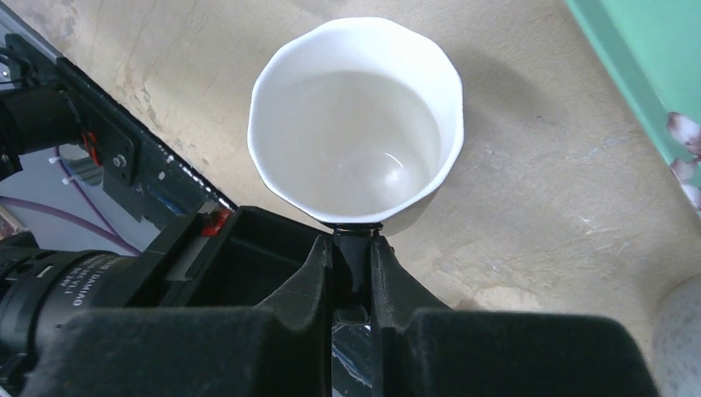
How far away from the viewer does the point at x=466, y=208 sit (mm)?
about 242 millimeters
Roughly how much farther back than the green plastic tray @ x=653, y=50 is the mottled beige table @ x=529, y=207 (mm)?
about 60 millimeters
Say the depth of the point at x=241, y=45. I need it in mm.
about 268 millimeters
How far away from the viewer does the white ceramic mug @ x=355, y=124 sit (mm)?
about 164 millimeters
What depth does the camera see the point at x=182, y=56 at (mm)?
about 299 millimeters
From where the camera sits, does the point at x=250, y=131 lie nearer than the point at x=441, y=288? Return a boolean.
true
How far is the green plastic tray @ x=653, y=50 located from the mottled beige table @ x=529, y=207 (mm)?
about 98 millimeters
